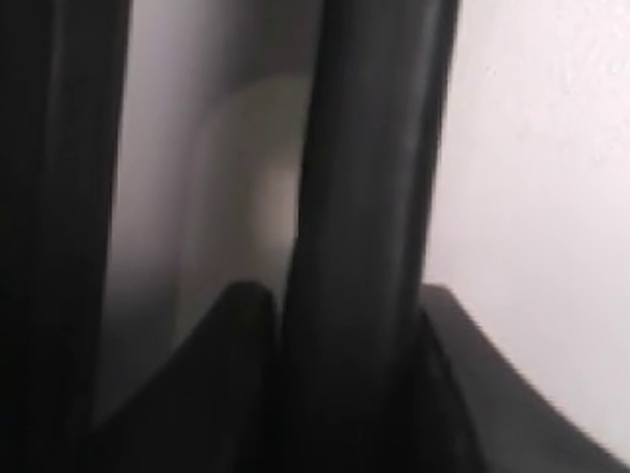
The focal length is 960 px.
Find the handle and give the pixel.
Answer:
(364, 97)

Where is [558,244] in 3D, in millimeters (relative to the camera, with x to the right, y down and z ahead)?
(34, 1, 137)

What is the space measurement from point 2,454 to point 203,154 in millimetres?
46

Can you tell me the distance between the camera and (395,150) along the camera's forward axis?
0.094 m

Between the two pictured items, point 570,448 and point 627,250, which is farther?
point 627,250

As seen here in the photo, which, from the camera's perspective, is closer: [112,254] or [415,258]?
[415,258]

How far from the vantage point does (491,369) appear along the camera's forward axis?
0.095m

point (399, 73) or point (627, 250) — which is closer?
point (399, 73)

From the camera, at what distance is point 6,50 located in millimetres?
109

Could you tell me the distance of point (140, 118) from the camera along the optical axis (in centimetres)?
13.4

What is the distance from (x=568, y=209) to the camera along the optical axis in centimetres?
13.6

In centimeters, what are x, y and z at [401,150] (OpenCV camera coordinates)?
(0.8, -0.8, 9.4)

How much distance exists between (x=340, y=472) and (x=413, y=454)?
0.051 feet

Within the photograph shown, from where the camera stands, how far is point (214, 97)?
134 millimetres

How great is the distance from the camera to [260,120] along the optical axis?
0.134 meters

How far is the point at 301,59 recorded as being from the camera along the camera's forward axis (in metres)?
0.132
